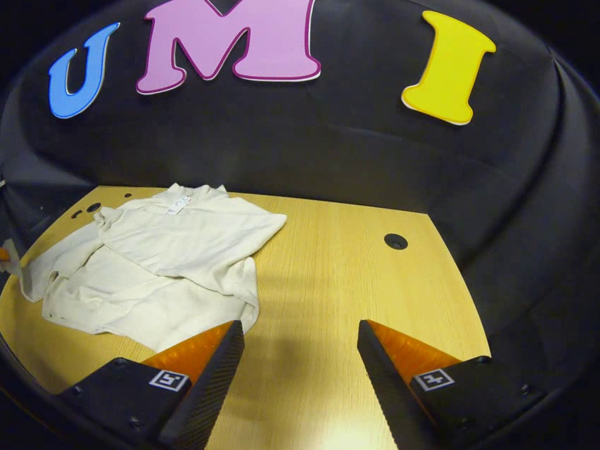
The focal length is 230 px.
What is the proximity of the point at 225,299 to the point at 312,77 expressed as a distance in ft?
1.464

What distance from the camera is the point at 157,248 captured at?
0.394 metres

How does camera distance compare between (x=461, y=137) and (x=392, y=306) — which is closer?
(x=392, y=306)

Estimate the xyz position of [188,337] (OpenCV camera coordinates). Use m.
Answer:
(-0.155, 0.177, 0.254)

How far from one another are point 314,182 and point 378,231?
0.203 metres

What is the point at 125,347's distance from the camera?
0.705 feet

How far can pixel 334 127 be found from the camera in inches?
16.25

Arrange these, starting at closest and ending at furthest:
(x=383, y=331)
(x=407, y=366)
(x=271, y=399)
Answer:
(x=407, y=366)
(x=383, y=331)
(x=271, y=399)

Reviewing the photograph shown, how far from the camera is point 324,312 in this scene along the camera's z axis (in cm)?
32.9

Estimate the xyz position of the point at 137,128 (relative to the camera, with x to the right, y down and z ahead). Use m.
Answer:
(-0.391, -0.269, 0.398)

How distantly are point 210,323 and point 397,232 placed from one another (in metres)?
0.451

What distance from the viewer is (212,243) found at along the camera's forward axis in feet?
1.374

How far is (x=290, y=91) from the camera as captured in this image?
1.145ft

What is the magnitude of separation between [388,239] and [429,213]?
0.738 ft

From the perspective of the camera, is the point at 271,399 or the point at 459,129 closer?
the point at 271,399

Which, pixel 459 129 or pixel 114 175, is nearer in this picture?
pixel 459 129

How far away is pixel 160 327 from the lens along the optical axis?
25.1cm

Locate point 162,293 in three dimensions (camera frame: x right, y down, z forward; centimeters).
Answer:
(-21.6, 12.1, 29.5)

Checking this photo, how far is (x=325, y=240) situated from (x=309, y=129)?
262 mm

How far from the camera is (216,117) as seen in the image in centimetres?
39.6

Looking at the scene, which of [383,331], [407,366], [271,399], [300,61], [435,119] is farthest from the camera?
[435,119]

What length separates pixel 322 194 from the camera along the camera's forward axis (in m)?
0.579

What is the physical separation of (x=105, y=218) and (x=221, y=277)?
387 millimetres
